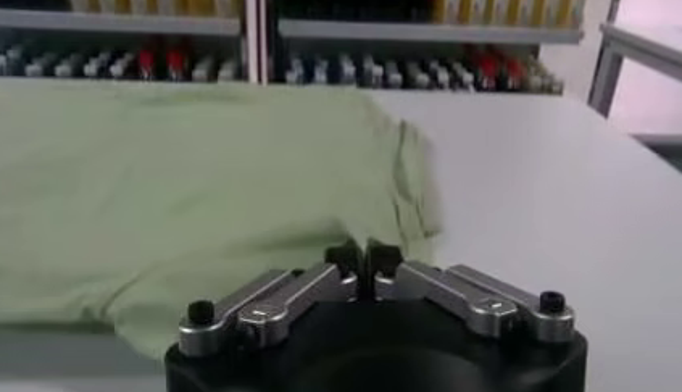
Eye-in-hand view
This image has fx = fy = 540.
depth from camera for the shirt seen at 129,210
About 41.8 cm
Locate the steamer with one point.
The camera can't see the steamer from here.
